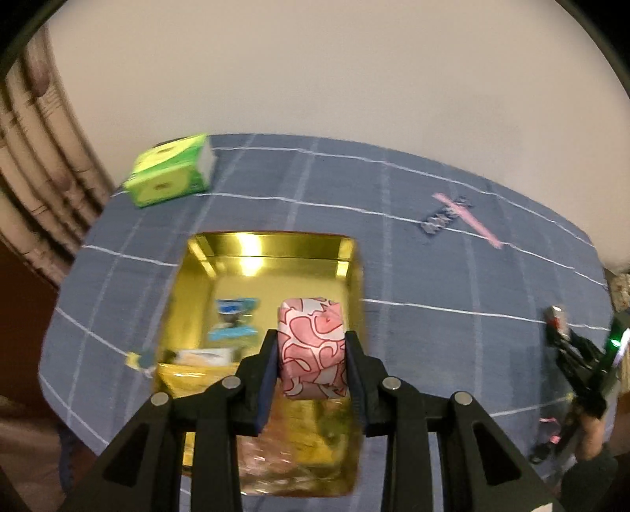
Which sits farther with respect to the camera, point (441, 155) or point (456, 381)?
point (441, 155)

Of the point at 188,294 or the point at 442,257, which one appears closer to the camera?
the point at 188,294

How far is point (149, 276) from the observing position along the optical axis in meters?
0.264

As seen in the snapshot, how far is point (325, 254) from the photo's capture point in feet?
0.871

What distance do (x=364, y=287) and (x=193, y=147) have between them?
1.039 ft

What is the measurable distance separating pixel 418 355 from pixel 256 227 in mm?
245

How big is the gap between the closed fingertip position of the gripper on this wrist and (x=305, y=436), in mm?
97

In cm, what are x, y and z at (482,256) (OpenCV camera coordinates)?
(24.7, -2.1, 28.3)

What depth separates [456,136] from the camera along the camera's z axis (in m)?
0.331

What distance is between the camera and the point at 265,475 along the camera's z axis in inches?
4.88

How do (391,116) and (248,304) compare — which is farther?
(391,116)

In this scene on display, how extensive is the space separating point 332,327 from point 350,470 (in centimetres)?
14.5

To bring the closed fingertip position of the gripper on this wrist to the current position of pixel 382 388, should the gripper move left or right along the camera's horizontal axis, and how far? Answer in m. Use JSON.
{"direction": "right", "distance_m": 0.024}

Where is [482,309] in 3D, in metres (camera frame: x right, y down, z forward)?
(0.216, 0.048, 0.246)

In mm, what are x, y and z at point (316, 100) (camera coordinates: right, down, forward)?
(10, -297, 342)

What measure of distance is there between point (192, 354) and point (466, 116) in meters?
0.522

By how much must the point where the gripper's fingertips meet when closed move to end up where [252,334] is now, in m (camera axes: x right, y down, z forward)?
(-0.054, 0.024, 0.085)

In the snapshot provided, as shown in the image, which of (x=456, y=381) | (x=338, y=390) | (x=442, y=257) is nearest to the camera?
(x=338, y=390)

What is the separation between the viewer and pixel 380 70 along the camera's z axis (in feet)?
0.889

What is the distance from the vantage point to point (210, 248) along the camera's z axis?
258mm

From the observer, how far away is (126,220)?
0.315m

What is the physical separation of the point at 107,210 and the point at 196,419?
47.5 centimetres

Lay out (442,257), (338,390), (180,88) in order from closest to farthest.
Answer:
1. (338,390)
2. (442,257)
3. (180,88)

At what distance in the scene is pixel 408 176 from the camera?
0.357m

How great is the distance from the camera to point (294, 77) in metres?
0.310

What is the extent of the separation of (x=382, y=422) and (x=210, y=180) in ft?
1.284

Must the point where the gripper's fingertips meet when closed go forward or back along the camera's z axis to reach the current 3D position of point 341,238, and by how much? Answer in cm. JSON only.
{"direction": "forward", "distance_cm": 10.2}
